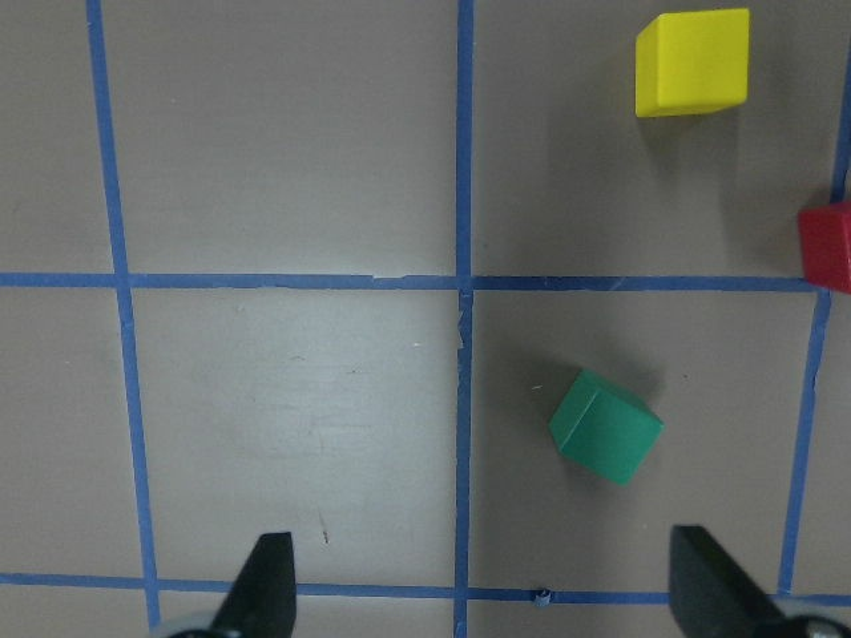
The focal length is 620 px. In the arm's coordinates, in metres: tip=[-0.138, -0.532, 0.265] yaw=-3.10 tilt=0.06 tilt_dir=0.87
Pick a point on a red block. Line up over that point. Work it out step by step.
Red block: pixel (822, 226)
Where the gripper would land: (464, 343)
Offset right in the image ≈ 0.221 m
Offset up in the image ≈ 0.075 m
Image right, in the arm's axes = (cos(yaw), sin(yaw)) = (cos(-3.10), sin(-3.10)) = (-0.999, -0.042)
Image up, in the arm's axes = (-sin(yaw), cos(yaw)) = (0.042, -0.999)
Move = offset right × image right + offset up × image up = 0.221 × (-0.999, -0.042) + 0.075 × (0.042, -0.999) = (-0.218, -0.084) m
New position = tip + move = (-0.138, -0.532) + (-0.218, -0.084) = (-0.356, -0.616) m
Distance to move = √((-0.218)² + (-0.084)²) = 0.234 m
Lined up before moving (within 0.02 m)? 0.234 ≥ 0.02, so no
